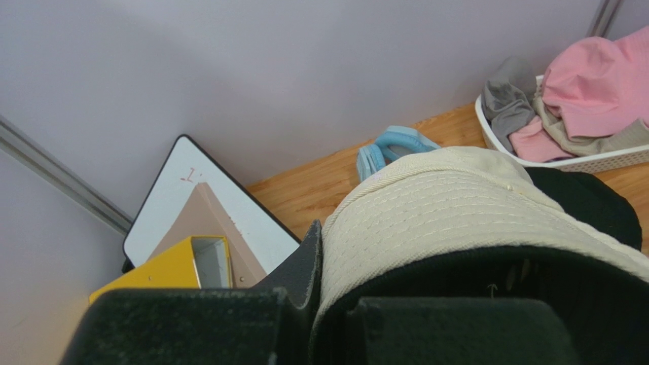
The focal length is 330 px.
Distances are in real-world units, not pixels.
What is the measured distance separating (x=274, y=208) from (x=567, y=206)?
1.831 ft

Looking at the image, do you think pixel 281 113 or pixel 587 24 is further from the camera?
pixel 587 24

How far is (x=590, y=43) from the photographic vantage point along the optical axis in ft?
2.187

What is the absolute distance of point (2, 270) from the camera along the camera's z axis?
19.14 inches

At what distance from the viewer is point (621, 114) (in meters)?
0.632

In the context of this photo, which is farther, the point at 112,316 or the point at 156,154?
the point at 156,154

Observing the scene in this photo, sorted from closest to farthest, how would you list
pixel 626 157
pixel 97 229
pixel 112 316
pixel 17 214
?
pixel 112 316
pixel 17 214
pixel 626 157
pixel 97 229

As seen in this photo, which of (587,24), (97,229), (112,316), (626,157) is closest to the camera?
(112,316)

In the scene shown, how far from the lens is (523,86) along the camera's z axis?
2.294 ft

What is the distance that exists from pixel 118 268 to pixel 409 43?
791mm

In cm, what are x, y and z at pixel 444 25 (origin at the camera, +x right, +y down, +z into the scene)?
(23.2, -32.2, 65.4)

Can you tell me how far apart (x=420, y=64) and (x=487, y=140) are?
21.5 centimetres

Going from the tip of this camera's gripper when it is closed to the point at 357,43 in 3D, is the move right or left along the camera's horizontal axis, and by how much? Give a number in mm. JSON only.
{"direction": "right", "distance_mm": 55}

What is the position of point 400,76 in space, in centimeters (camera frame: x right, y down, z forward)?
(15.5, -23.7, 71.5)

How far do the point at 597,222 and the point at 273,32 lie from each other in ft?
1.770

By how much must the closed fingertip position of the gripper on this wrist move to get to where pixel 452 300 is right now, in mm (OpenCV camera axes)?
(13, -7, -116)

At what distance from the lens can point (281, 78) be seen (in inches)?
25.17

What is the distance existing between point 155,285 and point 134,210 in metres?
0.332

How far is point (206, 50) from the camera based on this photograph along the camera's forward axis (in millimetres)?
562

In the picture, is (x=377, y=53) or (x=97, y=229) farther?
(x=97, y=229)

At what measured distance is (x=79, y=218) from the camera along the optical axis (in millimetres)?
671

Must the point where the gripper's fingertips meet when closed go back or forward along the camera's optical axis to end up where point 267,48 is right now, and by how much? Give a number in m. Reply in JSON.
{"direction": "forward", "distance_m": 0.440}

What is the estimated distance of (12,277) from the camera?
0.498 metres

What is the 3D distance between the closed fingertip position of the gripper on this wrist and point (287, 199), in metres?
0.628

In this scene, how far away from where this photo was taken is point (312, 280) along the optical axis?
0.081 m

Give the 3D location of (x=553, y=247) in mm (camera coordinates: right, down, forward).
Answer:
(43, 12, 63)

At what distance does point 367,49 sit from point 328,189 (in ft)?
1.013
